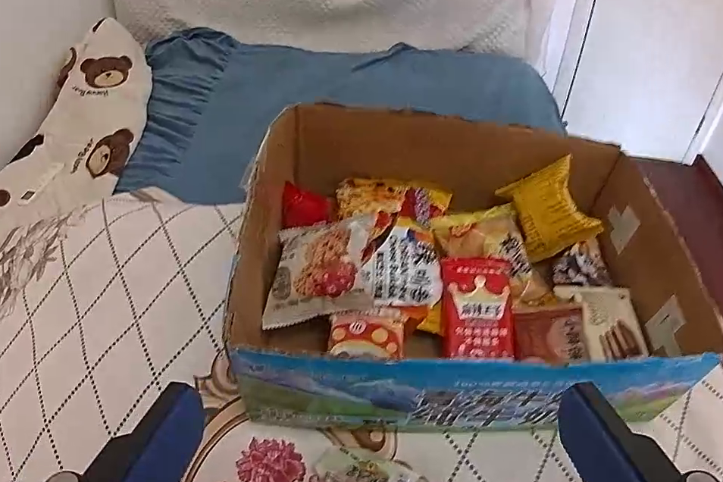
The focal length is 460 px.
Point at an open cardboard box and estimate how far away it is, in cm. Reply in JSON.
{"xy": [452, 402], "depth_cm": 27.1}
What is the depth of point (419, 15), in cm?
142.6
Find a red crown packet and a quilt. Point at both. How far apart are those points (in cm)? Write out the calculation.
Red crown packet: pixel (478, 319), depth ≈ 35.6 cm
Quilt: pixel (73, 315), depth ≈ 36.0 cm
Offset in the image plane ≈ 36.4 cm
Depth offset = 36.0 - 35.6 = 0.4 cm
Total distance = √(offset in the image plane² + depth offset²) = √(36.4² + 0.4²) = 36.4 cm
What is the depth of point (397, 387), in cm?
25.4
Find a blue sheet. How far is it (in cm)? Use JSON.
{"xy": [376, 80], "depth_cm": 134.4}
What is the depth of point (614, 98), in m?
1.768
